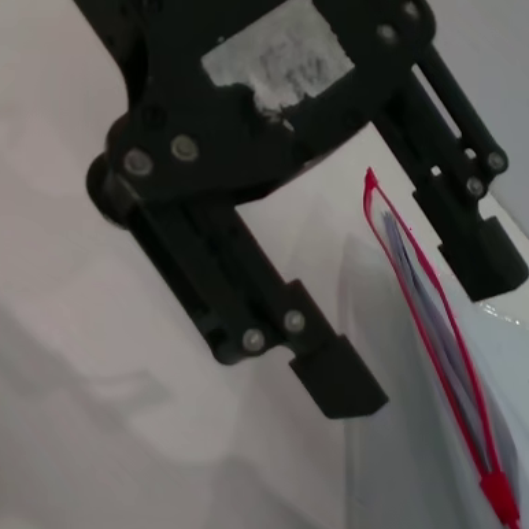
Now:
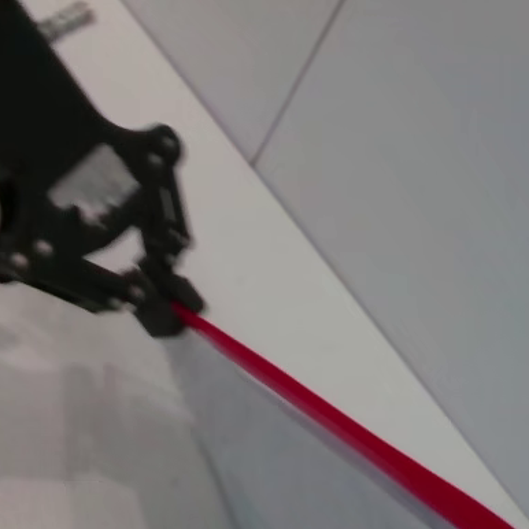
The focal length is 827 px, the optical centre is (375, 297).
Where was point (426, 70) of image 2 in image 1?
out of view
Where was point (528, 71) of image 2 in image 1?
out of view
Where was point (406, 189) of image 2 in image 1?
out of view
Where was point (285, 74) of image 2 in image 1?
out of view
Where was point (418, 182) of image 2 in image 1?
out of view
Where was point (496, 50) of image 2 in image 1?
out of view
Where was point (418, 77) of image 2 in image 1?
out of view
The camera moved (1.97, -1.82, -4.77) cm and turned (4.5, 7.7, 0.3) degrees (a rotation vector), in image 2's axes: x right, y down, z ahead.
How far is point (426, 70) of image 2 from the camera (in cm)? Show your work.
In image 1: out of view, so can't triangulate
Depth ≈ 51.9 cm
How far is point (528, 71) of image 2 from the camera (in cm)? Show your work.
In image 1: out of view, so can't triangulate
Depth ≈ 47.5 cm
